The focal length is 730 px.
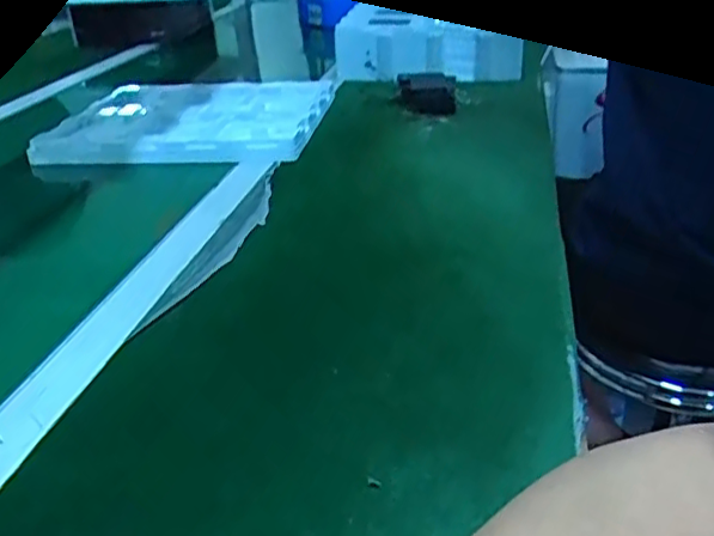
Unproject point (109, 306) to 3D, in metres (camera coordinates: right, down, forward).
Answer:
(-0.185, 0.029, 0.544)

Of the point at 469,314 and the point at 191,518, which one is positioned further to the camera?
the point at 469,314

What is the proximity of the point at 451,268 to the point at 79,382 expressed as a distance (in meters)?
0.272

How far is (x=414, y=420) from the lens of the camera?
1.355 feet

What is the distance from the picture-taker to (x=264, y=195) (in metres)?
0.711

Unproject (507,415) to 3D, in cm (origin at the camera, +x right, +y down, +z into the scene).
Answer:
(8.4, 8.3, 40.8)

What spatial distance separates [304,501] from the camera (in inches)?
14.31

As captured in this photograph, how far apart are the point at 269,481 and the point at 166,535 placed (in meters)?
0.058

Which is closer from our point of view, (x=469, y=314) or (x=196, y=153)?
(x=469, y=314)

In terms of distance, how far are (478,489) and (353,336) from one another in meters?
0.158

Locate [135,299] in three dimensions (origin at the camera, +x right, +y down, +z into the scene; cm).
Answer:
(-16.6, 2.4, 54.7)

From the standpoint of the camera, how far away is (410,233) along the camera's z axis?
0.637 metres

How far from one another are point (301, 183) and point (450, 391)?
13.63 inches

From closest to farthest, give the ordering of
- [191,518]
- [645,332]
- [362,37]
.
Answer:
[191,518], [645,332], [362,37]

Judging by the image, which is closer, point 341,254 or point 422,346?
point 422,346

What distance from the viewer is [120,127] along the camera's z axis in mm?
931

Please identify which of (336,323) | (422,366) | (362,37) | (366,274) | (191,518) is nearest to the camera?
(191,518)

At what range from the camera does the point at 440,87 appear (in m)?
0.949

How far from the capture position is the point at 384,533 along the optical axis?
34.4 centimetres

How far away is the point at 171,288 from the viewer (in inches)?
21.97

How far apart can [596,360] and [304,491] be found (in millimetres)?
651

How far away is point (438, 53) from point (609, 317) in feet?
1.510

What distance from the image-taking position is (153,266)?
0.600m
